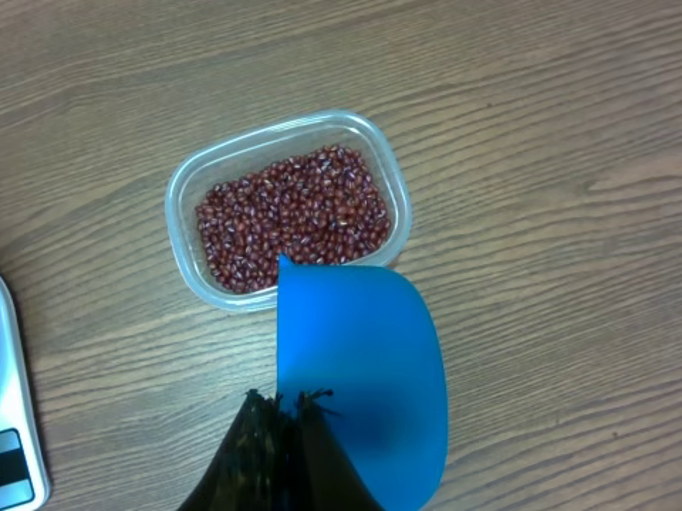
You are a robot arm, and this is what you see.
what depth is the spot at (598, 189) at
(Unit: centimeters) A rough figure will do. 40cm
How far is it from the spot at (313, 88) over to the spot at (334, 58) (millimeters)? 34mm
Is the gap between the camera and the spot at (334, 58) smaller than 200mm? No
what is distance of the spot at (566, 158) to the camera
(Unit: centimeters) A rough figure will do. 41cm
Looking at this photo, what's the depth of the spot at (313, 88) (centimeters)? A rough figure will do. 40cm
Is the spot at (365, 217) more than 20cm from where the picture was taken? Yes
